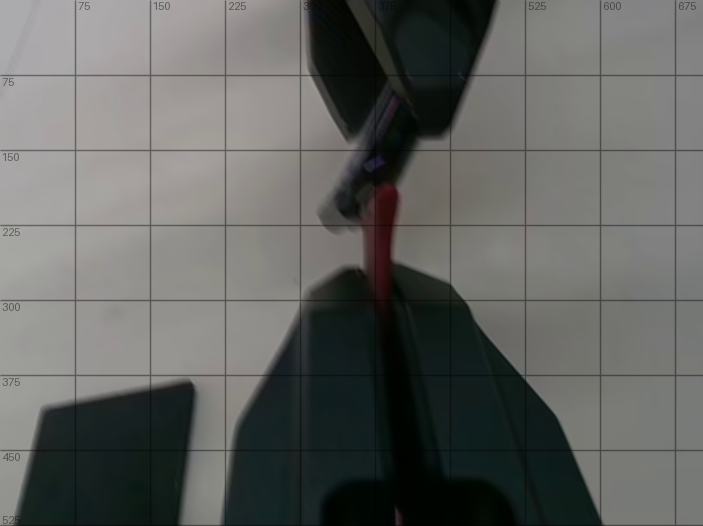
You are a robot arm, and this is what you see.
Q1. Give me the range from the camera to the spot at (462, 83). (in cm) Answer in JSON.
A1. {"answer_cm": 9.3}

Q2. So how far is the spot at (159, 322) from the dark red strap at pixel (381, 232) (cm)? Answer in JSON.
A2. {"answer_cm": 12.7}

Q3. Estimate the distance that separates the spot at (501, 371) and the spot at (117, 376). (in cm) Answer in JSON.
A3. {"answer_cm": 15.0}

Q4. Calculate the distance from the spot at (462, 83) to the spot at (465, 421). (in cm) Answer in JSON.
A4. {"answer_cm": 5.1}

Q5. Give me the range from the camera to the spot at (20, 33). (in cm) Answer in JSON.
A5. {"answer_cm": 34.4}

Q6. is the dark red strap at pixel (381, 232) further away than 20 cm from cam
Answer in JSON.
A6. {"answer": false}

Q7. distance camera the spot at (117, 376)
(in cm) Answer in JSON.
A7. {"answer_cm": 19.2}

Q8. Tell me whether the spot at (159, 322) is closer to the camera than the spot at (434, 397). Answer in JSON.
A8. {"answer": false}

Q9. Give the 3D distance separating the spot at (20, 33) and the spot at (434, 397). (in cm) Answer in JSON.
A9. {"answer_cm": 36.7}

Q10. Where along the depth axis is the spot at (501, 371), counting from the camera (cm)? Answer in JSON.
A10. {"answer_cm": 7.2}

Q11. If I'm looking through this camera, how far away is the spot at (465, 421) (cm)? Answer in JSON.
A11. {"answer_cm": 6.5}

